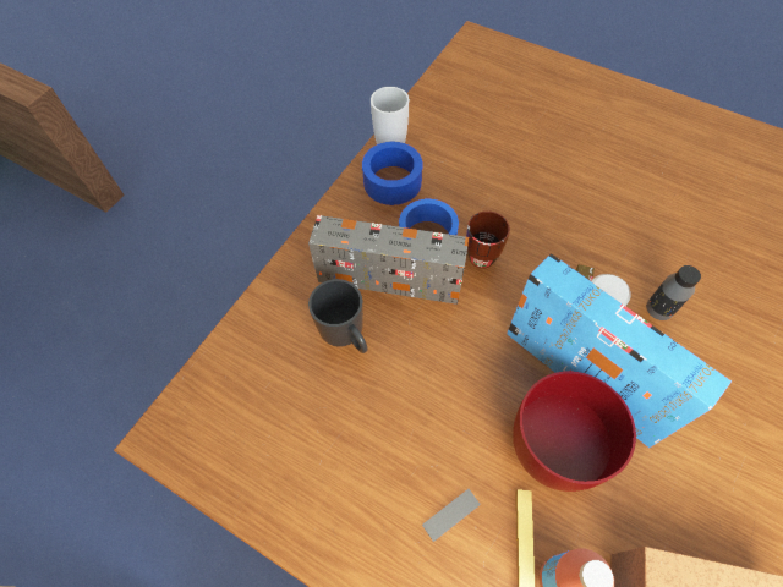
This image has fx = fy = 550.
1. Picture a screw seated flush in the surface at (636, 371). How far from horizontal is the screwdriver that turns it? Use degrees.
0 deg
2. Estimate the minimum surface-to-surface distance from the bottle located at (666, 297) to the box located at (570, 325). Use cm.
14 cm
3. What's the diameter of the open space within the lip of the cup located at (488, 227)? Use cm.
6 cm
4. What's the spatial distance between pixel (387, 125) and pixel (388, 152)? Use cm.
5 cm
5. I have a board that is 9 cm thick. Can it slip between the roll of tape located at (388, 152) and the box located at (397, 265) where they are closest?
yes
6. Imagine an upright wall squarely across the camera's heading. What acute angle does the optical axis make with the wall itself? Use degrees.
29 deg
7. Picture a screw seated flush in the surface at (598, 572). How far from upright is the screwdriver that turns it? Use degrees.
0 deg
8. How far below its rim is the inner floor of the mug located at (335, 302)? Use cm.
7 cm
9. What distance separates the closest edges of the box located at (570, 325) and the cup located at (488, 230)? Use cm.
9 cm
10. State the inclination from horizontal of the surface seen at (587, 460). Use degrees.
0 deg
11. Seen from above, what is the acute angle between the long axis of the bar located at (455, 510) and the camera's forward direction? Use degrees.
56 deg
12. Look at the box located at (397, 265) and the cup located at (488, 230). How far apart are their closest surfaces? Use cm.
2 cm
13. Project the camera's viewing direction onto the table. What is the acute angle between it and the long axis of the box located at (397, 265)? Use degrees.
78 deg
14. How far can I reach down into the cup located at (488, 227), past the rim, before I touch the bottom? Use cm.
8 cm
